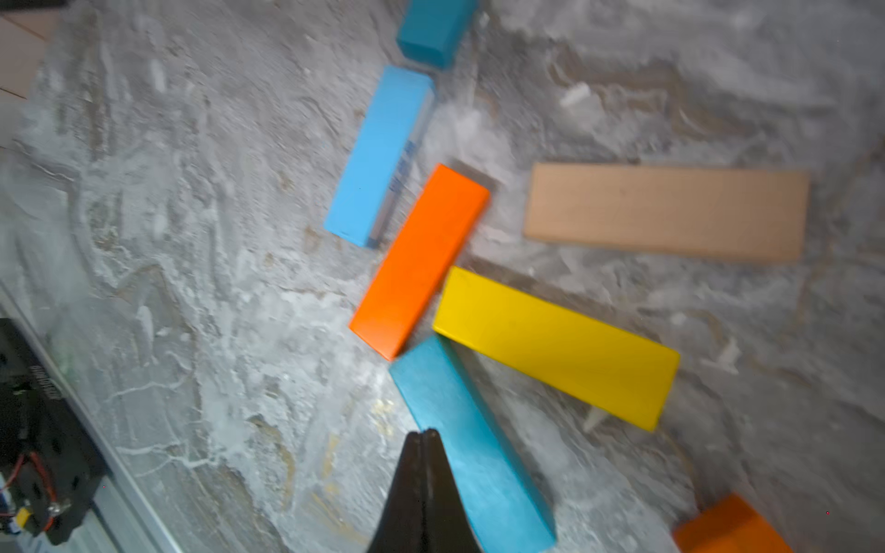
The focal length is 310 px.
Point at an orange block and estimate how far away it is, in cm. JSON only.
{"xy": [450, 204], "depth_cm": 14.6}
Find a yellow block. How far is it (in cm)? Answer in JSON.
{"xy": [591, 360], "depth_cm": 12.1}
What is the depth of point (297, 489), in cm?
17.6
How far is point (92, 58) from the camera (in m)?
0.275
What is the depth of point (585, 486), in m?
0.131
